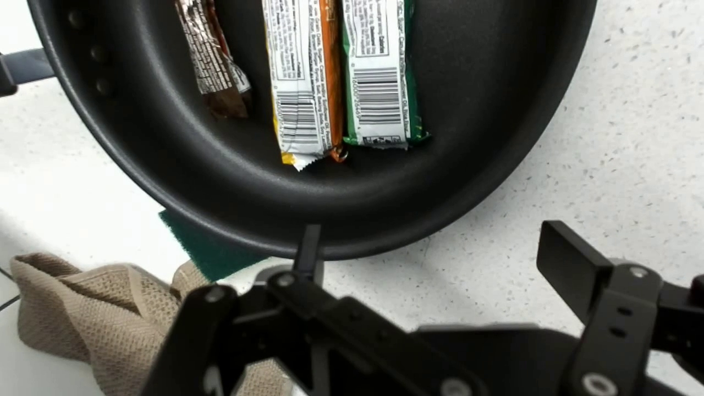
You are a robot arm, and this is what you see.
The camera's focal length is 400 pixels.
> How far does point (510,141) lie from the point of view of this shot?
approx. 19 cm
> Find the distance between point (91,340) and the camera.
approx. 35 cm
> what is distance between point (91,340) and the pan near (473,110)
approx. 36 cm
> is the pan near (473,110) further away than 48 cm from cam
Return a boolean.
false
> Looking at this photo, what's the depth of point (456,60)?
approx. 23 cm
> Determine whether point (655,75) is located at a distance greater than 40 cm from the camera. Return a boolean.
false
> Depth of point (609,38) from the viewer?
approx. 21 cm
